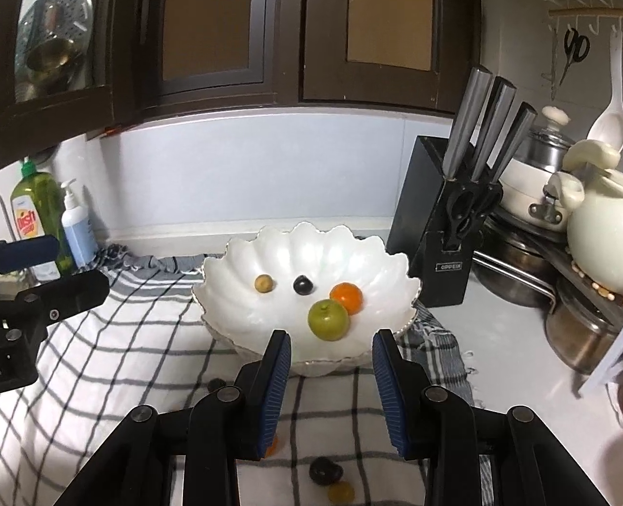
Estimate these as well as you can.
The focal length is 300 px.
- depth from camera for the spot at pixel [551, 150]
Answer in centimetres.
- roughly 30.9 centimetres
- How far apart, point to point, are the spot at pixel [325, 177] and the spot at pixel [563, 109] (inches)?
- roughly 17.8 inches
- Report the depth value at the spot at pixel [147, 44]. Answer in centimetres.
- roughly 46.0 centimetres
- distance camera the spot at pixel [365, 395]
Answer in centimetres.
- roughly 29.1 centimetres
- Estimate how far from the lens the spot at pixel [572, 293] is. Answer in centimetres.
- roughly 27.6 centimetres
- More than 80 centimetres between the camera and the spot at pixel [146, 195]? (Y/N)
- N
